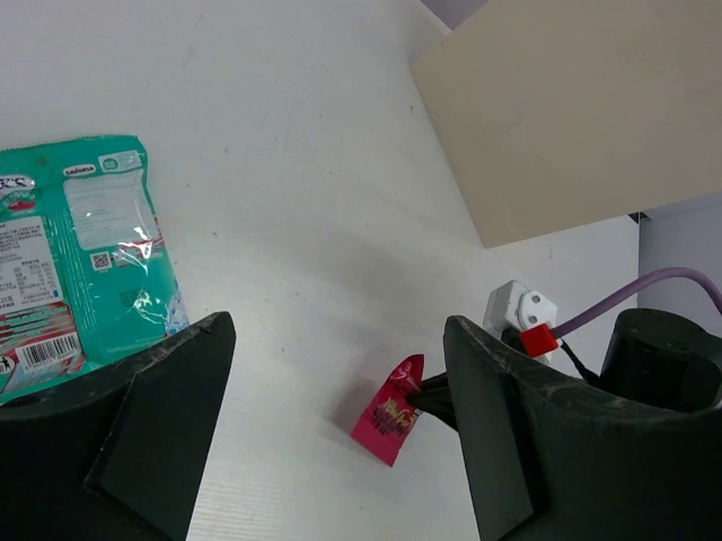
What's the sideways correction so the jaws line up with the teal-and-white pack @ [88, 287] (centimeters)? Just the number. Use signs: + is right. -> -18.2
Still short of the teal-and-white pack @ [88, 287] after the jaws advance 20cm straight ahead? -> nope
